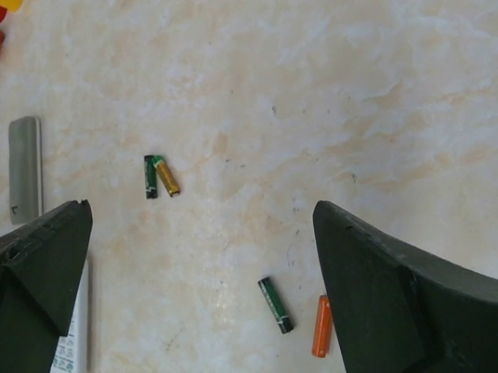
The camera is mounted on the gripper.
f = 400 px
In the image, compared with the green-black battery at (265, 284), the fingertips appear higher.
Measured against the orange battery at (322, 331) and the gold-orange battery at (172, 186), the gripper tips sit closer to the orange battery.
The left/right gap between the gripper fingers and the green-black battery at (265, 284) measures 4.8 cm to the right.
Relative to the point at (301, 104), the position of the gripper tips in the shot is lower.
